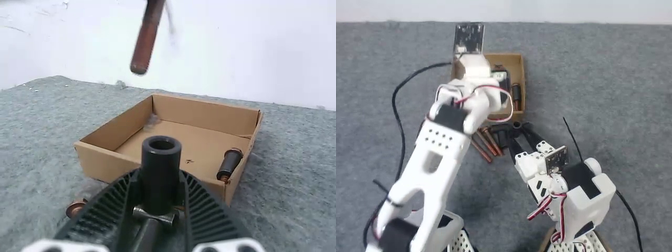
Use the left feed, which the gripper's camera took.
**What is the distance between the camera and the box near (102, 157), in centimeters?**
Its depth is about 21.3 cm.

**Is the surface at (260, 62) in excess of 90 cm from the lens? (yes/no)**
no

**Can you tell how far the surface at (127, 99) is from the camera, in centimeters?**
That's 46.5 cm.

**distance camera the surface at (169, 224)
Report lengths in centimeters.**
Around 17.4 cm.

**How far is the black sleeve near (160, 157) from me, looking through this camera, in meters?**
Maybe 0.104 m.

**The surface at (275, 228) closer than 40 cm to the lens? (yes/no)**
yes

